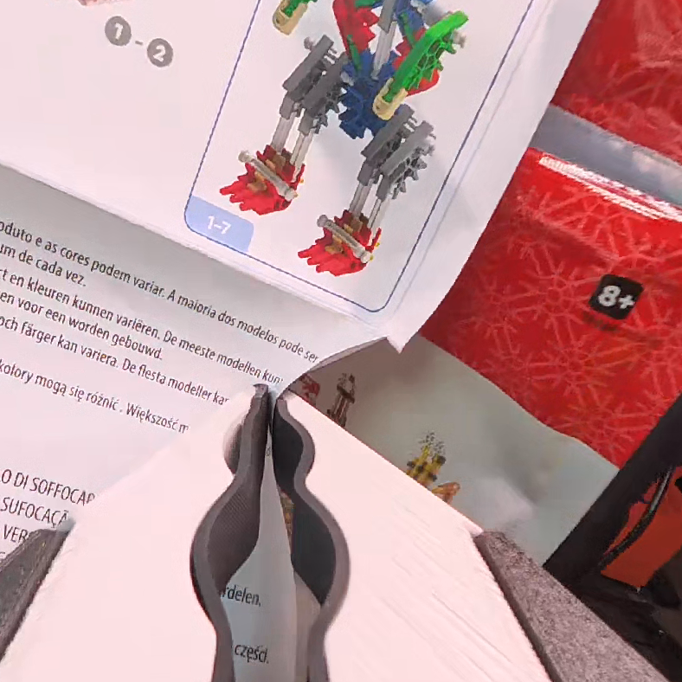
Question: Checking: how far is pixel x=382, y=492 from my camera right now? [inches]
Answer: approximately 4.1 in

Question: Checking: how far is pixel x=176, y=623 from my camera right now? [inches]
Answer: approximately 3.0 in

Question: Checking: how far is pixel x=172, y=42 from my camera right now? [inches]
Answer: approximately 4.8 in

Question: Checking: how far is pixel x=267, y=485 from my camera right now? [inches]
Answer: approximately 5.4 in

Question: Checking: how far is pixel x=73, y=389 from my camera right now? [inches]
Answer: approximately 4.9 in

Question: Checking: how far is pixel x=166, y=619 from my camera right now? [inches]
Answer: approximately 3.0 in

